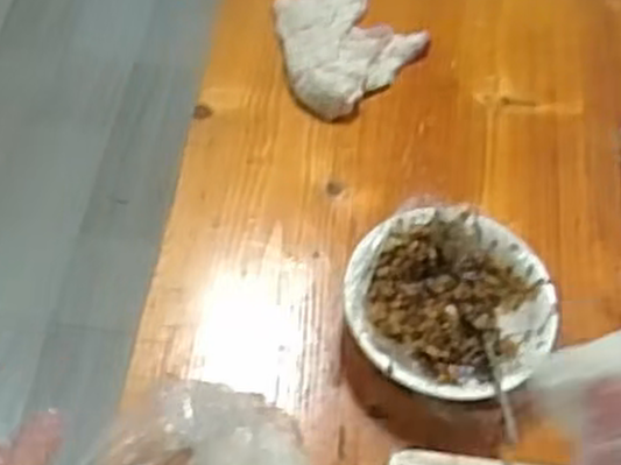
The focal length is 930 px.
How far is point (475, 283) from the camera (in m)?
0.76
